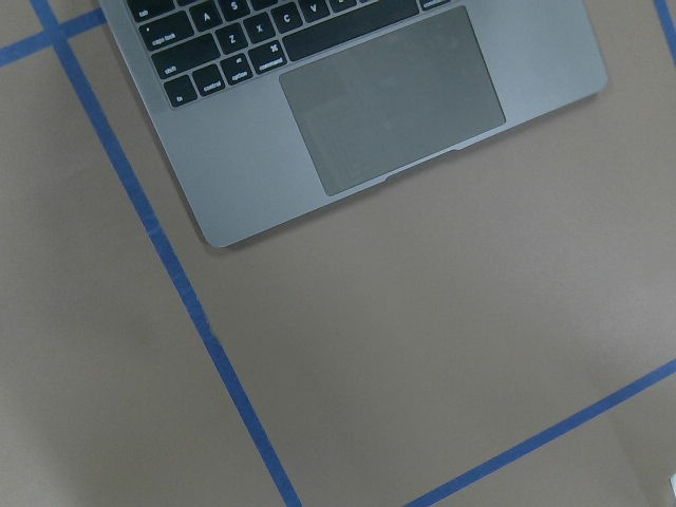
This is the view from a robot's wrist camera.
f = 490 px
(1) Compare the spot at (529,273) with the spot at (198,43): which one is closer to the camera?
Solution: spot at (198,43)
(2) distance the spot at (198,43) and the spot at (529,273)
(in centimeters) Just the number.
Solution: 27.7
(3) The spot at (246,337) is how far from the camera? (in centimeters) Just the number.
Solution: 33.6
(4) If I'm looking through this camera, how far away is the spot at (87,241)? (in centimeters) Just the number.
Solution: 31.7
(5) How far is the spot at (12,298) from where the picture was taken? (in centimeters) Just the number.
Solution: 31.4
